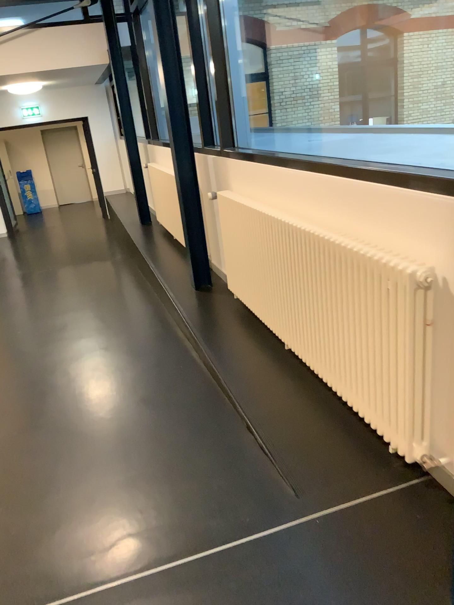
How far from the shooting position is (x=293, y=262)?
2.51 metres

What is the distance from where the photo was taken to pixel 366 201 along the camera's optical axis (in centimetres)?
194

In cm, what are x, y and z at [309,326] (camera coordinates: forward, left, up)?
(246, -41, -15)

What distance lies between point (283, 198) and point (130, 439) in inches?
57.7

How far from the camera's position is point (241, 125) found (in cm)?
369

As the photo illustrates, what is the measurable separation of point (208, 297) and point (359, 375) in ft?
6.88

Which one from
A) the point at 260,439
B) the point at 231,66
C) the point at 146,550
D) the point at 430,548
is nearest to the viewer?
the point at 430,548

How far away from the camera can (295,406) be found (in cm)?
244

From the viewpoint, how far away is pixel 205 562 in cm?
166

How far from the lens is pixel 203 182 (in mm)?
4293

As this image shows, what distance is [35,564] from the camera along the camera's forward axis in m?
1.74

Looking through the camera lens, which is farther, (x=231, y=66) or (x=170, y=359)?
(x=231, y=66)

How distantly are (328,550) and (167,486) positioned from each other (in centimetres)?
70

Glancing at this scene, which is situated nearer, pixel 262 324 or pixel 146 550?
pixel 146 550

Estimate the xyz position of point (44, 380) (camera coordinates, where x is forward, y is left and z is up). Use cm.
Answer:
(330, 119, -56)

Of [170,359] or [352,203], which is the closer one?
[352,203]

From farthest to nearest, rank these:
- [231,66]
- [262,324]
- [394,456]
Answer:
[231,66] > [262,324] > [394,456]

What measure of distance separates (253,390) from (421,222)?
1.32m

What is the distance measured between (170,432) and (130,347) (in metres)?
1.33

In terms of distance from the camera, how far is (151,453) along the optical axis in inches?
90.4

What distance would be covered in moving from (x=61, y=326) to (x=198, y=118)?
6.91ft

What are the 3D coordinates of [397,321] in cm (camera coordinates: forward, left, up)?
(175, -60, -9)

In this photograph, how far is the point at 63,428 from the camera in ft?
8.68
